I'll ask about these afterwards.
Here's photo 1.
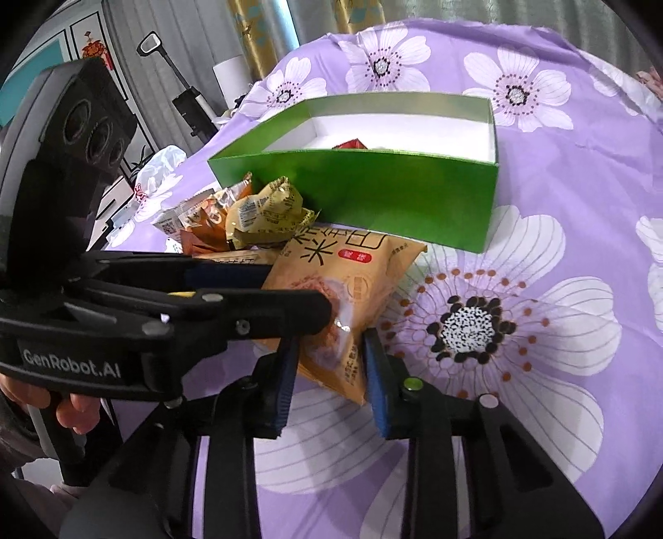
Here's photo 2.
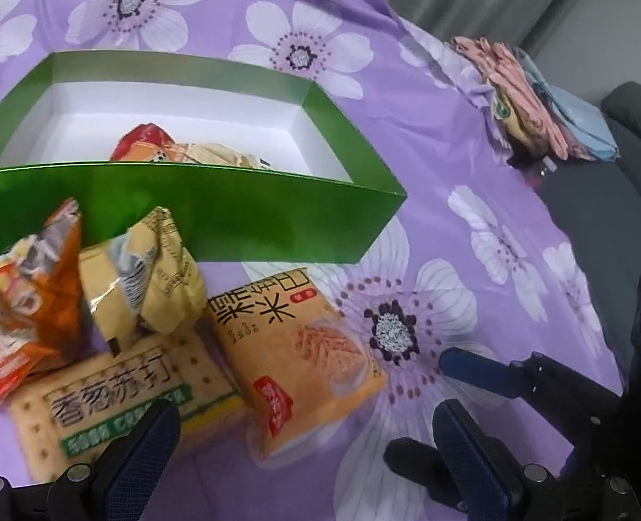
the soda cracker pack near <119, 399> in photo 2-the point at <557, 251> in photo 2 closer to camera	the soda cracker pack near <119, 399> in photo 2
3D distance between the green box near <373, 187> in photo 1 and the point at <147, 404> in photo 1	23 cm
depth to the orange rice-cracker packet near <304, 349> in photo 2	15 cm
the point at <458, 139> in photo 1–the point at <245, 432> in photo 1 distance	35 cm
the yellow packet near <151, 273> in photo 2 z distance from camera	13 cm
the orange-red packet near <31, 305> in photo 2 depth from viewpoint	10 cm
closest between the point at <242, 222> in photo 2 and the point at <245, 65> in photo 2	the point at <242, 222> in photo 2
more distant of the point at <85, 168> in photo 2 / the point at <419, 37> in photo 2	the point at <419, 37> in photo 2
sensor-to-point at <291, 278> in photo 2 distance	18 cm
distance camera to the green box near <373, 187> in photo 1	16 cm
